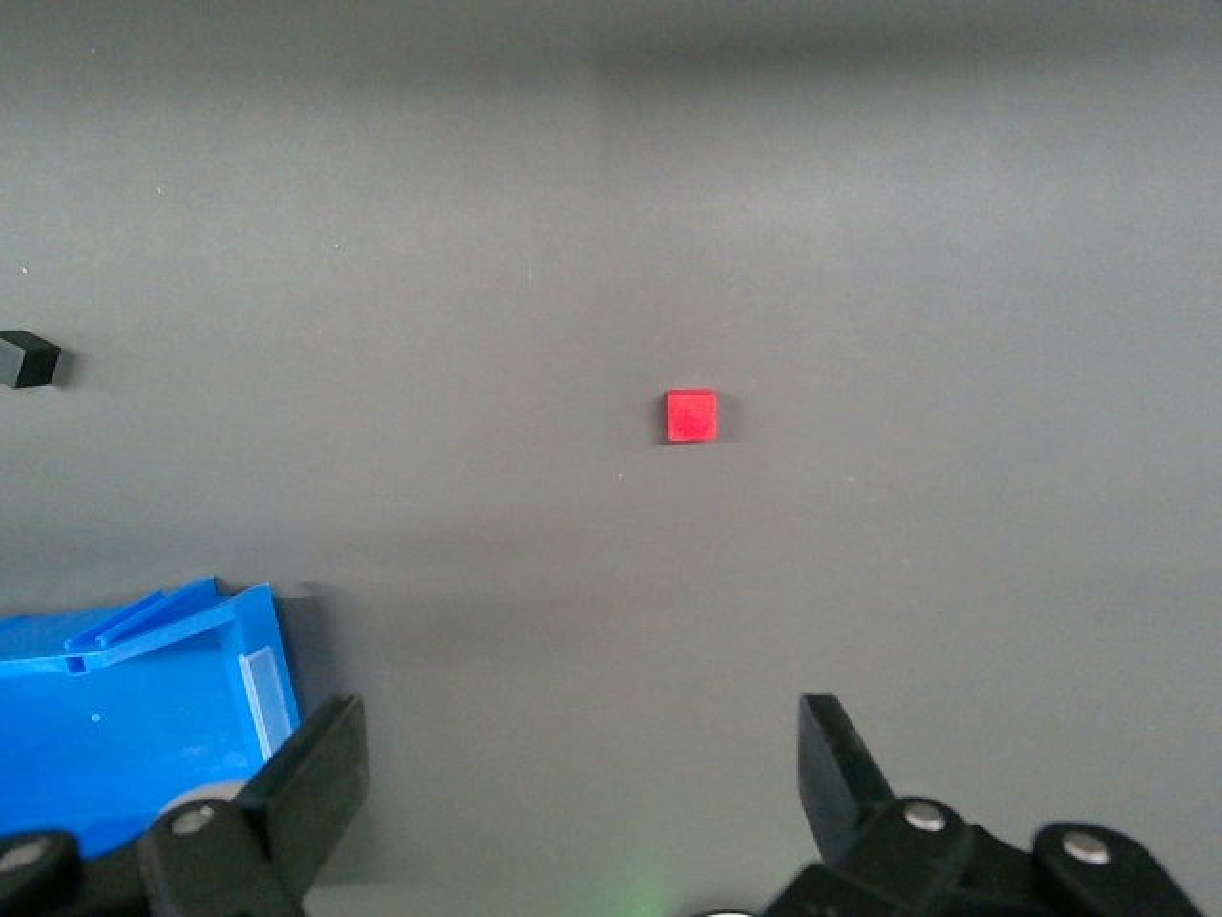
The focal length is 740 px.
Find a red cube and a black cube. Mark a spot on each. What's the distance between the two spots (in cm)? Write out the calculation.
Red cube: pixel (692, 413), depth ≈ 57.7 cm
Black cube: pixel (29, 356), depth ≈ 58.7 cm
Offset in the image plane ≈ 53.2 cm
Depth offset = 58.7 - 57.7 = 1.0 cm
Total distance = sqrt(offset in the image plane^2 + depth offset^2) = sqrt(53.2^2 + 1.0^2) = 53.2 cm
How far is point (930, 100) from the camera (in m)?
0.545
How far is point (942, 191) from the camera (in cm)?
55.8
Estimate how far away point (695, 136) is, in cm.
55.8
